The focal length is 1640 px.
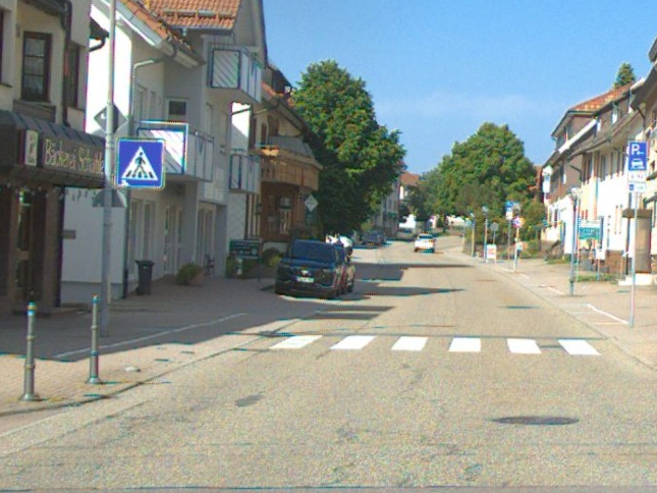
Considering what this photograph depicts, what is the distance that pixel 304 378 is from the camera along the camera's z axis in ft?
68.2

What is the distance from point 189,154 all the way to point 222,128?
8839 mm

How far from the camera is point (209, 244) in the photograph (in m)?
62.0

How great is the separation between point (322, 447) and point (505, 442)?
4.99ft

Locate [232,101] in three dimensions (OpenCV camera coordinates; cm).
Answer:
(-313, -463, 5635)

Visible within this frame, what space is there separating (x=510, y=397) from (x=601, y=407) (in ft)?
5.21

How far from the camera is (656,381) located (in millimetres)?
20154

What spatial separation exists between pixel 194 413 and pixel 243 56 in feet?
117

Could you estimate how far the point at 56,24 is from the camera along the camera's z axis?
35785 millimetres

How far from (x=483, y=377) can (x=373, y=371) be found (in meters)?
1.63

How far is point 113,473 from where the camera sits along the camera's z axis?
1184 cm

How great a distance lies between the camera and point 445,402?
56.3 feet

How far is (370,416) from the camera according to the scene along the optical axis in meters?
15.8

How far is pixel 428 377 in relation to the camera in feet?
68.7

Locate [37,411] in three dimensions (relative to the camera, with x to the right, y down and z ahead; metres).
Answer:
(-2.81, 1.54, 16.81)

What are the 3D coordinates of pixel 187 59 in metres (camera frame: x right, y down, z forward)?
(-4.00, -5.17, 49.15)

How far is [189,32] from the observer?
164 feet
